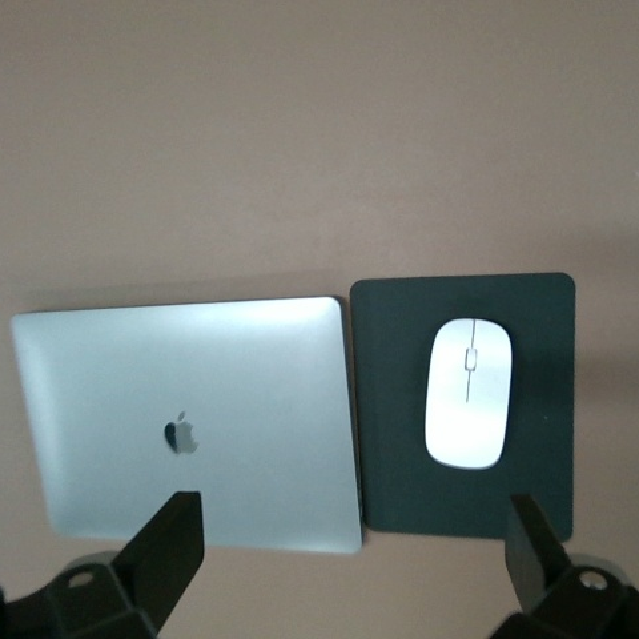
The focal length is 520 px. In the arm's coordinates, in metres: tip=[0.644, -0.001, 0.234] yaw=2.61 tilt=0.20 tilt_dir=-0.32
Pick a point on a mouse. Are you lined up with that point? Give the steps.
Mouse: at (469, 380)
Spot straight below the gripper: (431, 371)
Gap right in the image ≈ 0.028 m
Gap up in the image ≈ -0.006 m
Image right, in the arm's axes = (cos(yaw), sin(yaw)) = (cos(2.61), sin(2.61)) = (-0.862, 0.507)
Image up, in the arm's axes = (-sin(yaw), cos(yaw)) = (-0.507, -0.862)
Move = gap right · image right + gap up · image up = 0.028 · (-0.862, 0.507) + (-0.006) · (-0.507, -0.862) = (-0.021, 0.019) m
Goal = tip + move = (0.644, -0.001) + (-0.021, 0.019) = (0.623, 0.018) m
Length of the move = √((-0.021)² + 0.019²) = 0.028 m
Lined up (within 0.02 m)? 0.028 ≥ 0.02, so no
